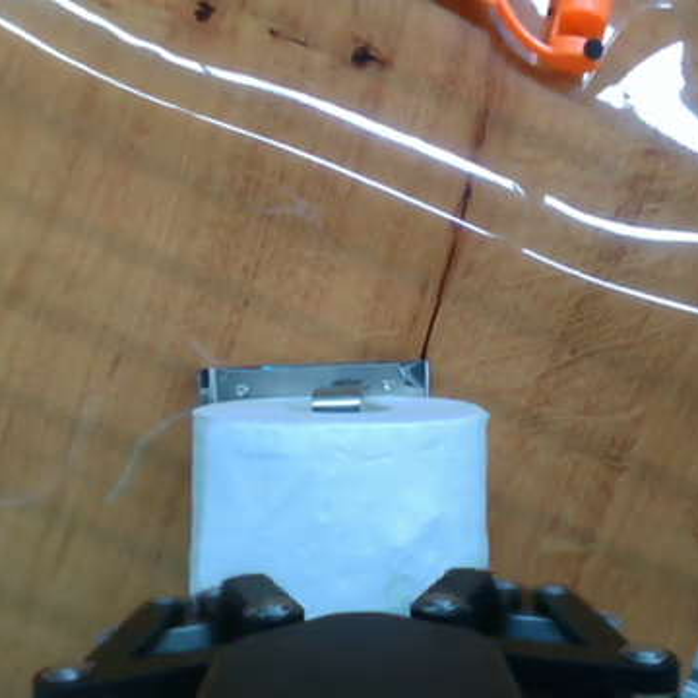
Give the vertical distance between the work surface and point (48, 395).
about 0 millimeters

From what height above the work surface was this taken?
about 394 millimeters

